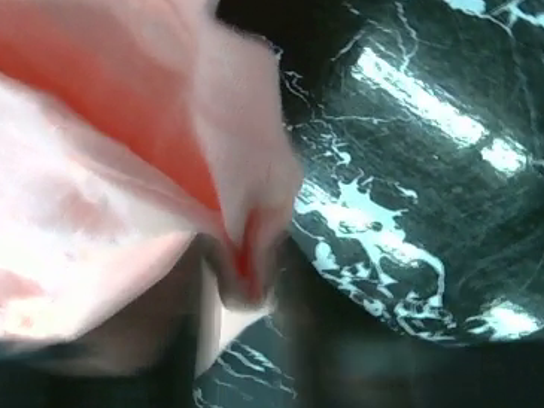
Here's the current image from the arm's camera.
Query: For the point at (236, 5) and the point at (421, 204), which is farther from the camera?
Result: The point at (421, 204)
Query: I need to know which is nearer the camera, the point at (485, 148) or the point at (166, 236).
Result: The point at (485, 148)
Query: please estimate depth for the point at (306, 104)
Use centimeters.
Result: About 20.8 cm
Query: Give the depth of the point at (264, 161) relative to the camera. Use centimeters.
Result: About 21.1 cm
Query: Please determine how far apart the point at (264, 161) and the point at (166, 236) are. Use centimeters.
Result: About 7.2 cm
Query: Depth reading at the point at (388, 20)? Use centimeters.
Result: About 18.0 cm
